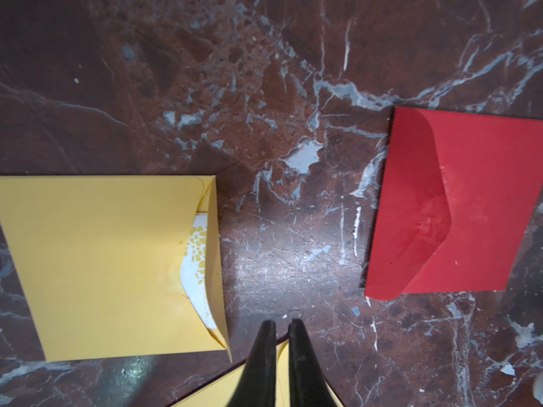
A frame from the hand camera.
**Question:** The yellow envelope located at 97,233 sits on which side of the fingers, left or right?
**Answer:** Left

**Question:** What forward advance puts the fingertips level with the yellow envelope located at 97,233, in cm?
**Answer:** 4.2 cm

